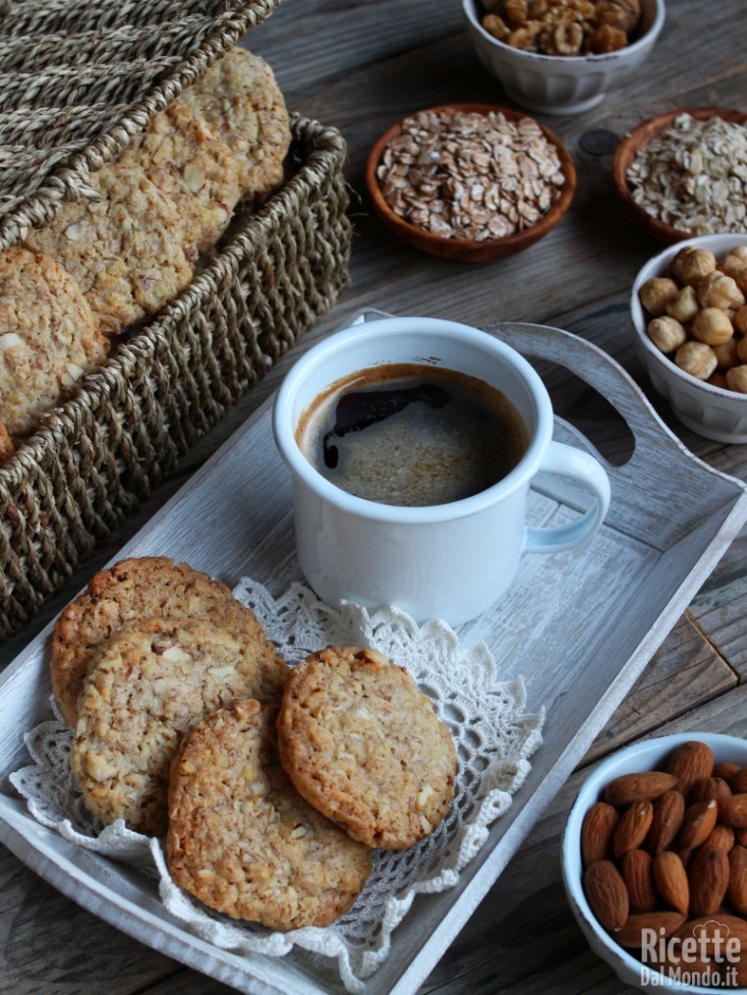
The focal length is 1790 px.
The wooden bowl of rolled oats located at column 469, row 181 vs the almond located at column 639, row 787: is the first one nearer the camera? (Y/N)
N
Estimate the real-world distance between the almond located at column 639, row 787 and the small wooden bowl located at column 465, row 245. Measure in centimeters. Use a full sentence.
Between the almond located at column 639, row 787 and the small wooden bowl located at column 465, row 245, the distance is 27.4 centimeters.
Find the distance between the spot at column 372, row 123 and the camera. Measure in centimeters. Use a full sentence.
The distance between the lens and the spot at column 372, row 123 is 82.4 centimeters.
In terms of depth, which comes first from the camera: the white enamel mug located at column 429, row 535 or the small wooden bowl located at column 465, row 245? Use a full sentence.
In the comparison between the white enamel mug located at column 429, row 535 and the small wooden bowl located at column 465, row 245, the closer to the camera is the white enamel mug.
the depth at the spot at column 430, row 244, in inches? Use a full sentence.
In this image, the depth of the spot at column 430, row 244 is roughly 29.2 inches.
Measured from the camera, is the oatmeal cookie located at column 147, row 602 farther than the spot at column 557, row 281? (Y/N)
N
